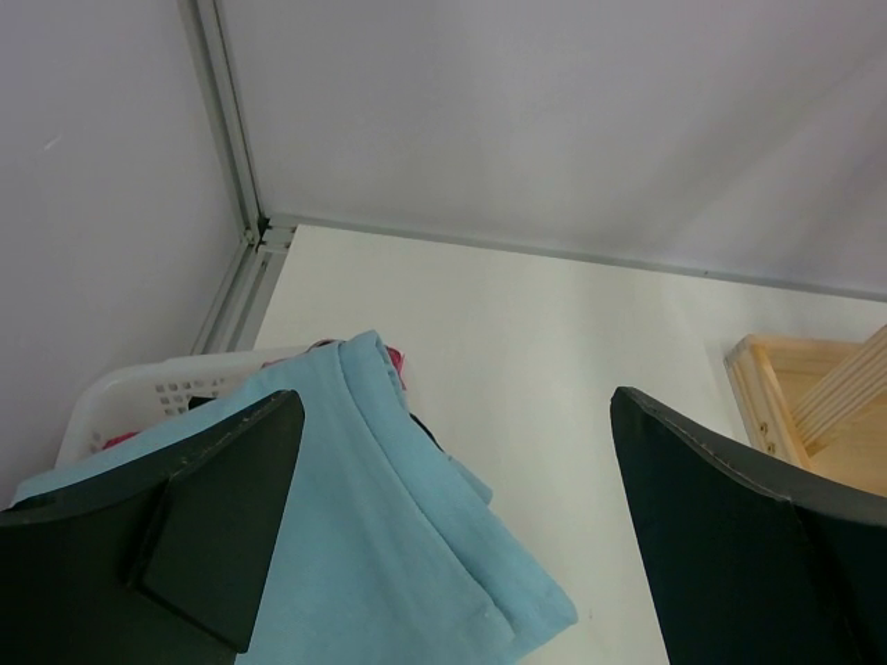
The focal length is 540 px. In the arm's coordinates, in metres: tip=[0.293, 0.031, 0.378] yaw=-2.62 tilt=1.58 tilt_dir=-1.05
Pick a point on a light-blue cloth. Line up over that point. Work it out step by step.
Light-blue cloth: at (395, 567)
Where the gripper would land: (419, 596)
Error right in the image ≈ -0.013 m
Error up in the image ≈ 0.015 m
Image right, in the arm's axes = (cos(yaw), sin(yaw)) = (cos(-2.62), sin(-2.62)) = (-0.867, -0.498)
Image up, in the arm's axes = (-sin(yaw), cos(yaw)) = (0.498, -0.867)
Move = error right * image right + error up * image up = -0.013 * (-0.867, -0.498) + 0.015 * (0.498, -0.867) = (0.019, -0.007) m
Target = tip + move = (0.293, 0.031) + (0.019, -0.007) = (0.312, 0.024) m
Distance to move = sqrt(0.019^2 + (-0.007)^2) = 0.02025 m
Lined up to begin with (within 0.02 m)? 0.02025 >= 0.02, so no
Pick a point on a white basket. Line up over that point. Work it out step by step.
White basket: at (133, 398)
Where the gripper would land: (419, 596)
Error right in the image ≈ -0.238 m
Error up in the image ≈ 0.161 m
Image right, in the arm's axes = (cos(yaw), sin(yaw)) = (cos(-2.62), sin(-2.62)) = (-0.867, -0.498)
Image up, in the arm's axes = (-sin(yaw), cos(yaw)) = (0.498, -0.867)
Move = error right * image right + error up * image up = -0.238 * (-0.867, -0.498) + 0.161 * (0.498, -0.867) = (0.287, -0.021) m
Target = tip + move = (0.293, 0.031) + (0.287, -0.021) = (0.580, 0.010) m
Distance to move = sqrt(0.287^2 + (-0.021)^2) = 0.288 m
Lined up to begin with (within 0.02 m)? 0.288 >= 0.02, so no
